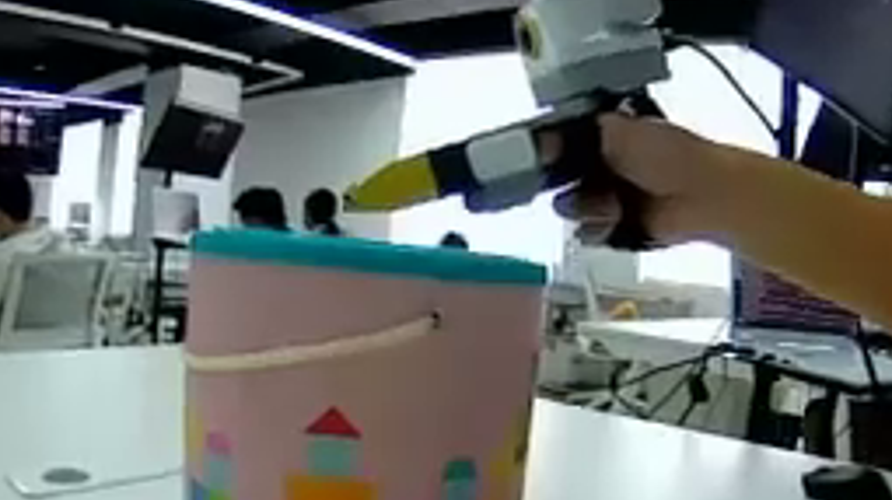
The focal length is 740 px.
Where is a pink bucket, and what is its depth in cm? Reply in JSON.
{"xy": [362, 368], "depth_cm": 32.3}
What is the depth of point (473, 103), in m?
5.514
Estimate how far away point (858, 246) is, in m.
0.328
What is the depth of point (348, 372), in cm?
32.3
